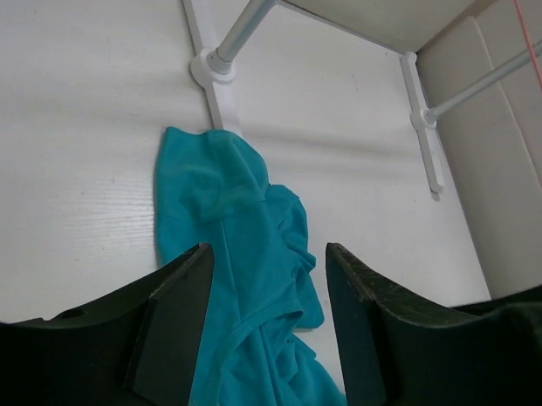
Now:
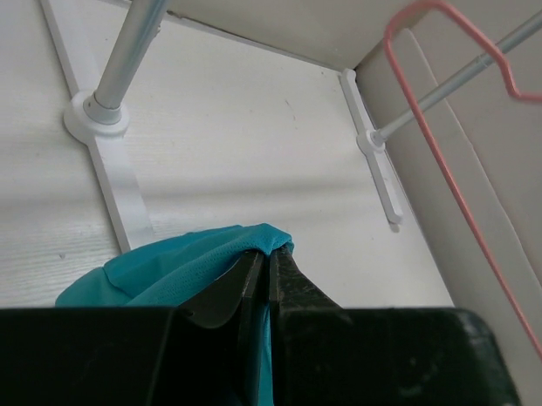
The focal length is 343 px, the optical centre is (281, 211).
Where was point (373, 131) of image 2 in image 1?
[426, 110]
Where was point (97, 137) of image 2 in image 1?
[214, 82]
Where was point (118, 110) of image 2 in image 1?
[230, 64]
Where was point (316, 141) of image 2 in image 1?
[374, 112]
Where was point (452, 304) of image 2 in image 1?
[482, 273]
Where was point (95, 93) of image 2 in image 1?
[218, 49]
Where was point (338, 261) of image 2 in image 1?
[382, 212]
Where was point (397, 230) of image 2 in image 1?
[438, 199]
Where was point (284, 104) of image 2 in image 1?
[350, 76]
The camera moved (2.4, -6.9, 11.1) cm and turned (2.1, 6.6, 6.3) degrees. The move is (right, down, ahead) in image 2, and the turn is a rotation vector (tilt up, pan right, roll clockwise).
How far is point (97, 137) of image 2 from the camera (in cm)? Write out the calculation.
Match in image 1: (214, 82)
Lens distortion: small
Corrected for the turn = (214, 82) rotated by (-2.1, -6.6, -6.3) degrees = (160, 103)
Disparity in x = 160 - 97 = 63 px
Pixels from centre = 160 - 281 = -121 px
Depth = (focal length × move right - pixels from centre × move ahead) / disparity = (343 × 2.4 - (-121) × 11.1) / 63 = (823.2 - (-1343.1)) / 63 = 2166.3 / 63 = 34.4 cm
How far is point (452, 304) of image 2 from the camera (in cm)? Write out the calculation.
Match in image 1: (482, 273)
Lens distortion: small
Corrected for the turn = (482, 273) rotated by (-2.1, -6.6, -6.3) degrees = (439, 263)
Disparity in y = 263 - 304 = -41 px
Pixels from centre = 263 - 211 = 52 px
Depth = (focal length × move down - pixels from centre × move ahead) / disparity = (343 × (-6.9) - 52 × 11.1) / (-41) = (-2366.7 - 577.2) / (-41) = -2943.9 / (-41) = 71.8 cm
